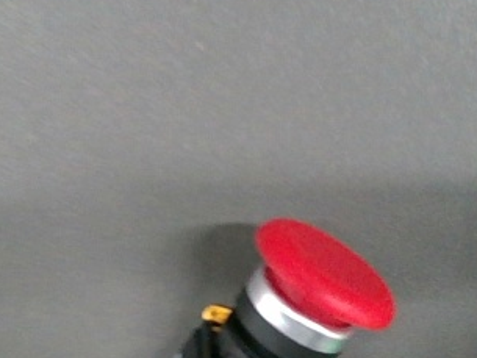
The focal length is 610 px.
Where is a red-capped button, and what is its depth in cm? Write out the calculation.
Pixel: (318, 274)
Opposite edges: (259, 231), (385, 325)
Size in pixels = √((385 − 259)² + (325 − 231)²) = 157 px
Physical size ≈ 3.6 cm
Depth = focal length × physical size ÷ size in pixels = 610 × 3.6 ÷ 157 = 14.0 cm
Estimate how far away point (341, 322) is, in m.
0.140
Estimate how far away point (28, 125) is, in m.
0.172
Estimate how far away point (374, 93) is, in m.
0.170
